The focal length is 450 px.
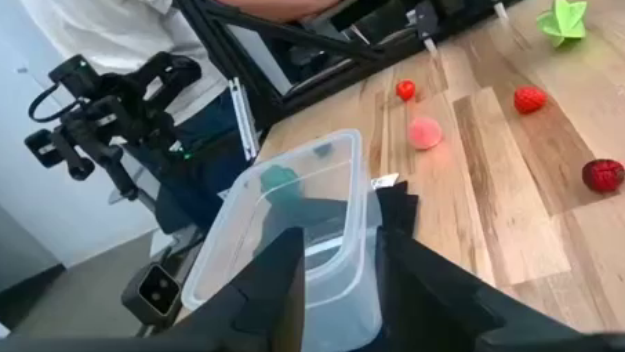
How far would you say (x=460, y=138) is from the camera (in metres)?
0.438

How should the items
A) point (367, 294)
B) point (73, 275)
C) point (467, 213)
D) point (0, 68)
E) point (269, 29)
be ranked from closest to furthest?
1. point (367, 294)
2. point (467, 213)
3. point (269, 29)
4. point (0, 68)
5. point (73, 275)

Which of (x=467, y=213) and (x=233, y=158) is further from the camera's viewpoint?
(x=233, y=158)

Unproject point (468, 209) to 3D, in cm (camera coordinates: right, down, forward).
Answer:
(12.2, 2.6, 35.3)

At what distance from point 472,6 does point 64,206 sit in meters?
3.297

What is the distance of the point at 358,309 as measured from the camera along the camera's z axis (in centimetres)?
27.1

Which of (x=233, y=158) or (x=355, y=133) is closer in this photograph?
(x=355, y=133)

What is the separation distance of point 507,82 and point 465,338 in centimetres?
47.5

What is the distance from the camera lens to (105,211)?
3209 millimetres

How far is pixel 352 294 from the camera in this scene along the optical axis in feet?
0.844

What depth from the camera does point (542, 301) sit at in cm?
25.8

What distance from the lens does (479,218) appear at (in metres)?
0.338

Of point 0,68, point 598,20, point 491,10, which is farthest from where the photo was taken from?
point 0,68

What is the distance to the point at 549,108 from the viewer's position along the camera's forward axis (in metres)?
0.399

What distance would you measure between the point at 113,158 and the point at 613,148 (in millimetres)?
732

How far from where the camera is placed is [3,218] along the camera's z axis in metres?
3.328

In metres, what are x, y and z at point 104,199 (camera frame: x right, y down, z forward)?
(-1.484, 0.167, 3.149)

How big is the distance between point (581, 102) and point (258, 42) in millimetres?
588

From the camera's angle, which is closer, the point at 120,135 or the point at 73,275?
the point at 120,135

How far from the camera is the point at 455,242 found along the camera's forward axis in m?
0.332

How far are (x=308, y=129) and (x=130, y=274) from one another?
257.9 cm

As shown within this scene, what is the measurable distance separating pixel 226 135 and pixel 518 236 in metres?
0.641

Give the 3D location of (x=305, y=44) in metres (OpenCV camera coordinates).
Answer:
(-0.011, -0.212, 0.720)
